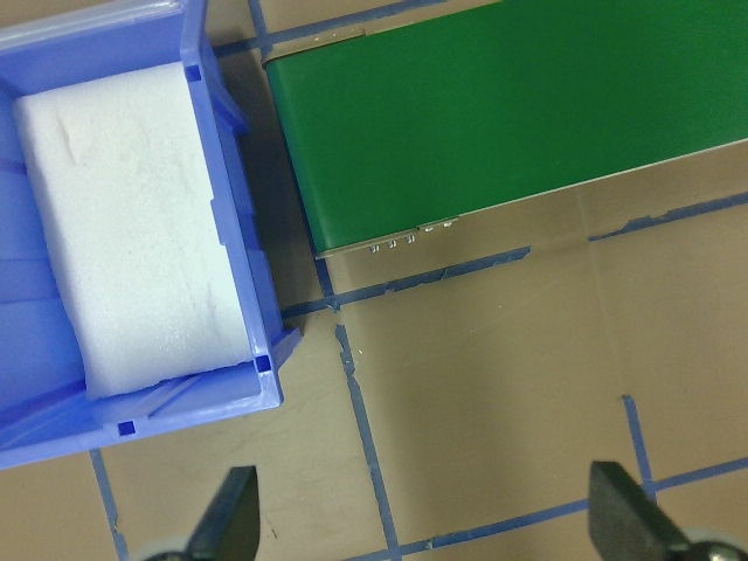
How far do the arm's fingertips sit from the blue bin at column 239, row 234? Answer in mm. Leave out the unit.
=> 233
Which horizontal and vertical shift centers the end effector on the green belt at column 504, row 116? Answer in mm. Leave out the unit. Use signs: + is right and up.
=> [85, 157]
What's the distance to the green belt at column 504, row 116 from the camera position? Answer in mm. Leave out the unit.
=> 416
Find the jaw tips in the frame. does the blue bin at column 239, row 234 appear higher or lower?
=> higher
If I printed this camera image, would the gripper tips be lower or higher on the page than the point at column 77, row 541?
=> higher
